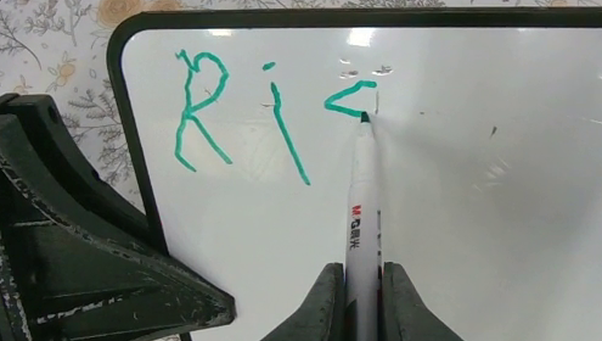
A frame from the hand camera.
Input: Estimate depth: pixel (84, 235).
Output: The camera sees pixel (84, 235) at a depth of 21.1 cm.
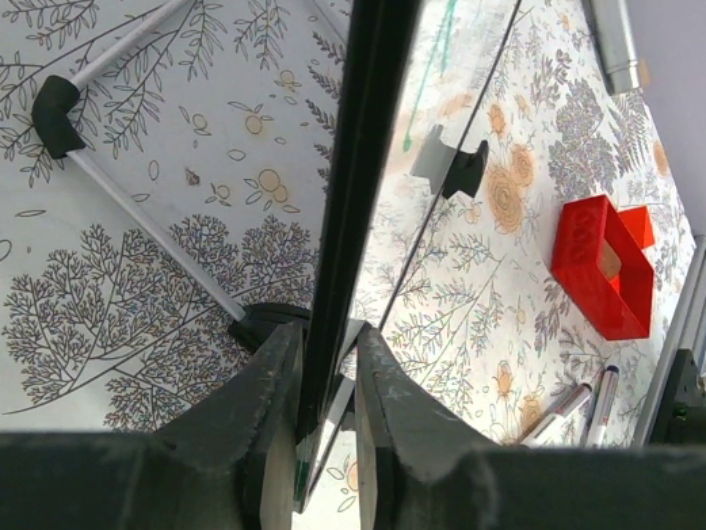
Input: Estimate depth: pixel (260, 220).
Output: The camera sees pixel (260, 220) at a depth of 23.8 cm.
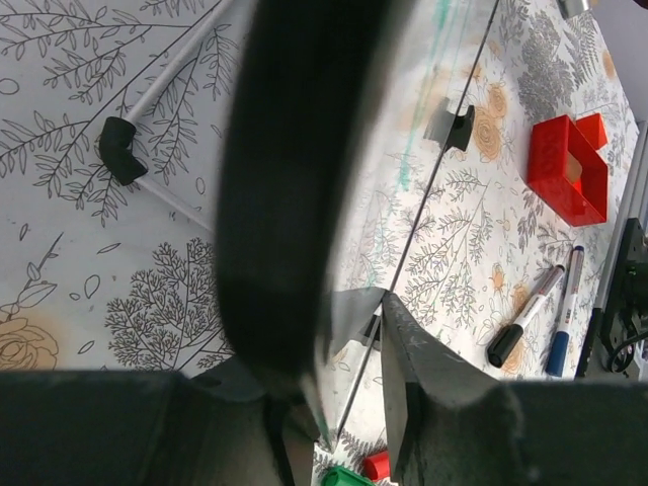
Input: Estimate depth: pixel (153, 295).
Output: The camera sees pixel (153, 295) at a depth of 17.8 cm.
